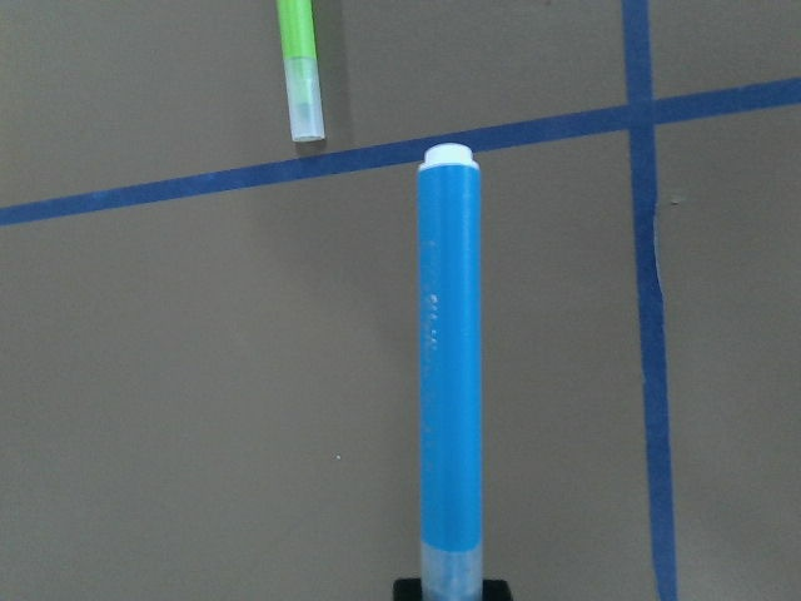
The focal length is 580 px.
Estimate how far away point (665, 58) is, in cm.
23.6
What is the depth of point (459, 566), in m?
0.131
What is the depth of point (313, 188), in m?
0.278
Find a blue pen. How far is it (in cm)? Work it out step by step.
Pixel: (448, 178)
Edge pixels: (420, 372), (479, 372)
Apparent size = 479 - 420 = 59 px
True size ≈ 1.3 cm
Distance from the camera = focal length * true size / apparent size = 580 * 1.3 / 59 = 12.8 cm
